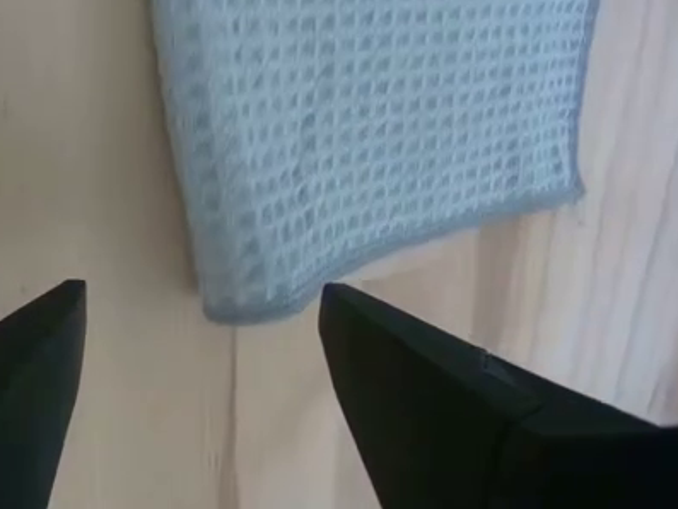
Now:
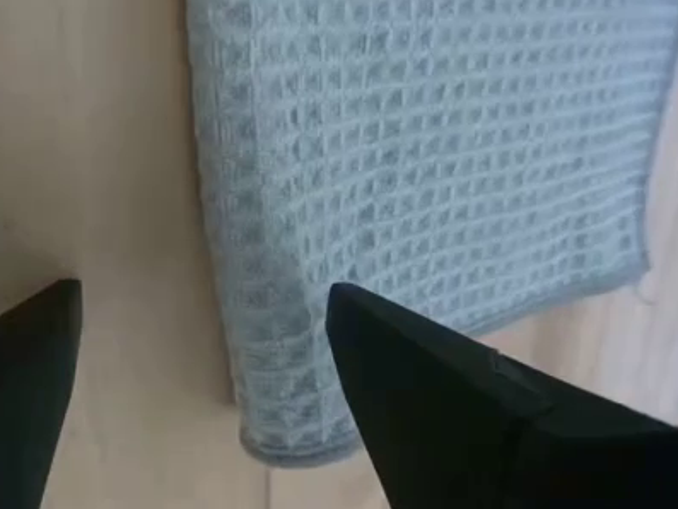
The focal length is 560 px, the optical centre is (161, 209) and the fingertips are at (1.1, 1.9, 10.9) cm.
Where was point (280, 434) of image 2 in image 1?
[232, 295]
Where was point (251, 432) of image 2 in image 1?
[209, 301]
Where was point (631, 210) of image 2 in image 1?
[562, 139]
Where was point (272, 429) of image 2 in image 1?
[225, 293]
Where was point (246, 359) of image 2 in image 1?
[207, 259]
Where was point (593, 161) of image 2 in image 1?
[521, 89]
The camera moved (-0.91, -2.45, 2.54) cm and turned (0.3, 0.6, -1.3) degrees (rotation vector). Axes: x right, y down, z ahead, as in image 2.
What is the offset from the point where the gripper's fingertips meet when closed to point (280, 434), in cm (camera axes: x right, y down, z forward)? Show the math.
In image 1: (232, 295)
Lens distortion: small
Corrected for the turn = (232, 295) rotated by (-0.3, -0.6, 1.3) degrees = (224, 299)
Disparity in y = 299 - 434 = -135 px
Pixels from centre = 299 - 209 = 90 px
Depth = (focal length * move down - pixels from centre * move ahead) / disparity = (560 * (-2.45) - 90 * 2.54) / (-135) = (-1372 - 228.6) / (-135) = -1600.6 / (-135) = 11.9 cm
Right of the camera = (x - centre x) * depth / focal length = (280 - 161) * 11.9 / 560 = 2.5 cm
Down from the camera = (y - centre y) * depth / focal length = (434 - 209) * 11.9 / 560 = 4.8 cm
From the fingertips = (right, down, depth) - fingertips = (2.5, 4.8, 11.9) - (1.1, 1.9, 10.9) = (1.4, 2.9, 1.0) cm
Between the fingers? no
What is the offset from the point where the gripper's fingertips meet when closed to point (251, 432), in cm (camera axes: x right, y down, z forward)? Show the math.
In image 1: (209, 301)
Lens distortion: small
Corrected for the turn = (209, 301) rotated by (-0.3, -0.6, 1.3) degrees = (201, 305)
Disparity in y = 305 - 432 = -127 px
Pixels from centre = 305 - 209 = 96 px
Depth = (focal length * move down - pixels from centre * move ahead) / disparity = (560 * (-2.45) - 96 * 2.54) / (-127) = (-1372 - 243.84) / (-127) = -1615.84 / (-127) = 12.7 cm
Right of the camera = (x - centre x) * depth / focal length = (251 - 161) * 12.7 / 560 = 2.0 cm
Down from the camera = (y - centre y) * depth / focal length = (432 - 209) * 12.7 / 560 = 5.1 cm
From the fingertips = (right, down, depth) - fingertips = (2.0, 5.1, 12.7) - (1.1, 1.9, 10.9) = (0.9, 3.2, 1.8) cm
Between the fingers? no
